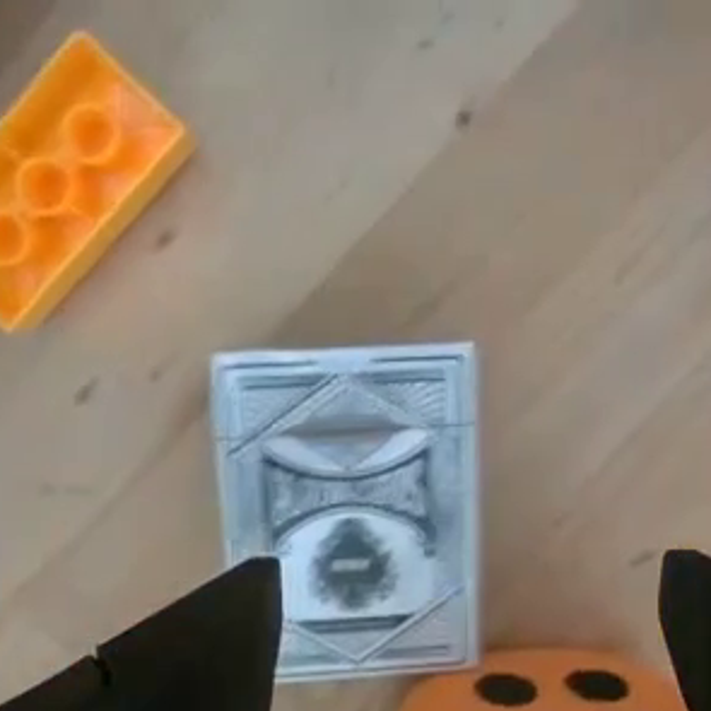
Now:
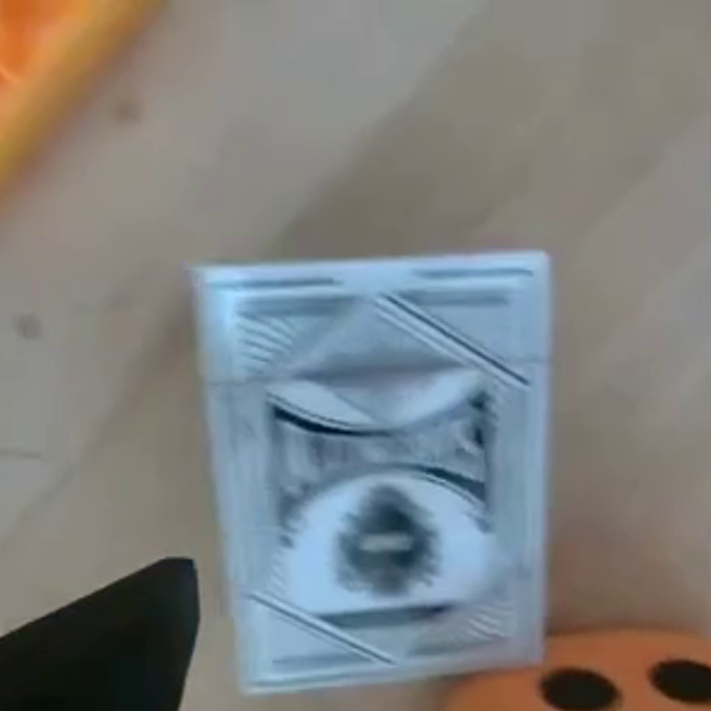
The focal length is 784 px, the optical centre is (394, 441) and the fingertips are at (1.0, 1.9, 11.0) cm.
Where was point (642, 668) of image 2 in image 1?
[559, 675]
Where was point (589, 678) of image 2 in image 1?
[514, 680]
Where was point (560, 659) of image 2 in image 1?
[493, 667]
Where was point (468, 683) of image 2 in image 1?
[421, 683]
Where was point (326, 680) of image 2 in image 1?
[305, 676]
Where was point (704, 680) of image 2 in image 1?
[607, 685]
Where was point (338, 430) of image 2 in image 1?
[314, 476]
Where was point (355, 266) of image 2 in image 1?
[330, 353]
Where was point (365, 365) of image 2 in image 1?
[335, 427]
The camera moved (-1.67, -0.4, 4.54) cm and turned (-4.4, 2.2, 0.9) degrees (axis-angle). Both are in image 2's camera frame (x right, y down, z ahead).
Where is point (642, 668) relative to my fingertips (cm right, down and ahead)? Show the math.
In image 1: (559, 675)
Lens distortion: small
With the camera's turn undone = (559, 675) rotated by (4.4, -2.2, -0.9) degrees = (528, 607)
Parallax in x = 528 - 642 = -114 px
Pixels from centre = 528 - 394 = 134 px
Depth = (focal length × move right - pixels from centre × move ahead) / parallax = (784 × (-1.67) - 134 × 4.54) / (-114) = (-1309.28 - 608.36) / (-114) = -1917.64 / (-114) = 16.8 cm
Right of the camera = (x - centre x) × depth / focal length = (642 - 394) × 16.8 / 784 = 5.3 cm
Down from the camera = (y - centre y) × depth / focal length = (668 - 441) × 16.8 / 784 = 4.9 cm
From the fingertips = (right, down, depth) - fingertips = (5.3, 4.9, 16.8) - (1.0, 1.9, 11.0) = (4.3, 3.0, 5.8) cm
Would closing now pinch that exact spot? no
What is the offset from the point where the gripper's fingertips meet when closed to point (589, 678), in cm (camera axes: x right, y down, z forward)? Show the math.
In image 1: (514, 680)
Lens distortion: small
With the camera's turn undone = (514, 680) rotated by (4.4, -2.2, -0.9) degrees = (484, 613)
Parallax in x = 484 - 589 = -105 px
Pixels from centre = 484 - 394 = 90 px
Depth = (focal length × move right - pixels from centre × move ahead) / parallax = (784 × (-1.67) - 90 × 4.54) / (-105) = (-1309.28 - 408.6) / (-105) = -1717.88 / (-105) = 16.4 cm
Right of the camera = (x - centre x) × depth / focal length = (589 - 394) × 16.4 / 784 = 4.1 cm
Down from the camera = (y - centre y) × depth / focal length = (678 - 441) × 16.4 / 784 = 5.0 cm
From the fingertips = (right, down, depth) - fingertips = (4.1, 5.0, 16.4) - (1.0, 1.9, 11.0) = (3.1, 3.1, 5.4) cm
Would closing now pinch that exact spot? no
